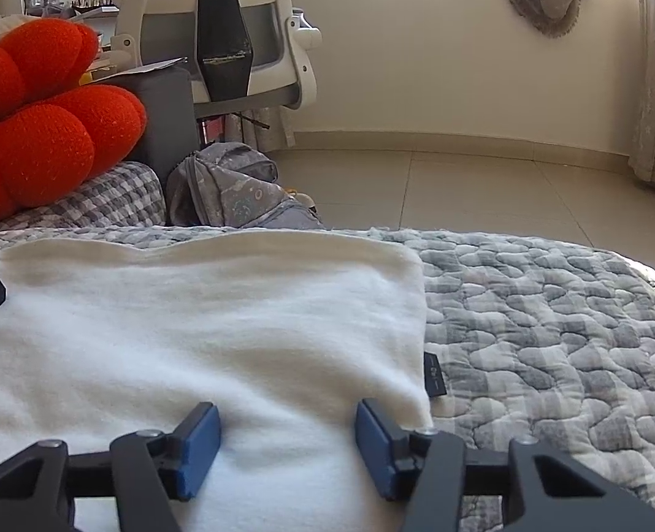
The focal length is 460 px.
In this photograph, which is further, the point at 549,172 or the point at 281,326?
the point at 549,172

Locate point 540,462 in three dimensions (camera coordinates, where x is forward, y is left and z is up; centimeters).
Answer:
(7.6, -4.3, -3.7)

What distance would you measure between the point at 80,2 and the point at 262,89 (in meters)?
1.10

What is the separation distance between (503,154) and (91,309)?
211.5cm

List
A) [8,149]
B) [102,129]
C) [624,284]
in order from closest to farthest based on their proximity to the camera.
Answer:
[624,284] < [8,149] < [102,129]

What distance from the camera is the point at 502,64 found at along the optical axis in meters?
1.84

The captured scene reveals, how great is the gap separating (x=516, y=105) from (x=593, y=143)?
0.43 metres

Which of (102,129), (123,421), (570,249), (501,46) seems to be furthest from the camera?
(501,46)

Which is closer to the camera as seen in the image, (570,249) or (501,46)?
(570,249)

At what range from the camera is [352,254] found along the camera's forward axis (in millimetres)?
243

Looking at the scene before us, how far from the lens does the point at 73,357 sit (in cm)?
17.3

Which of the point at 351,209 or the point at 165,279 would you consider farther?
the point at 351,209

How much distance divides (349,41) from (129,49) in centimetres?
136.2

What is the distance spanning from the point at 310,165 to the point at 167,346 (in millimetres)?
1804

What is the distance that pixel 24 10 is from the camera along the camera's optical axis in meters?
1.03

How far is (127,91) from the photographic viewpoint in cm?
62.7

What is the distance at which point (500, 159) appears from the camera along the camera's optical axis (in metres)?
2.01

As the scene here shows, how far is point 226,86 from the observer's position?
3.111 feet

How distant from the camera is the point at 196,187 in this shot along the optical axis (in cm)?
69.3

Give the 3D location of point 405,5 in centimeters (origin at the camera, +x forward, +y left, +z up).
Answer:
(183.6, -37.5, 120.1)

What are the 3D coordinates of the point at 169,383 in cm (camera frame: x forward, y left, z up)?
(16.2, 6.0, -4.4)

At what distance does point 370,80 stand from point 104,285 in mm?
2030

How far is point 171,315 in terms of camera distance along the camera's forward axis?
0.21 metres
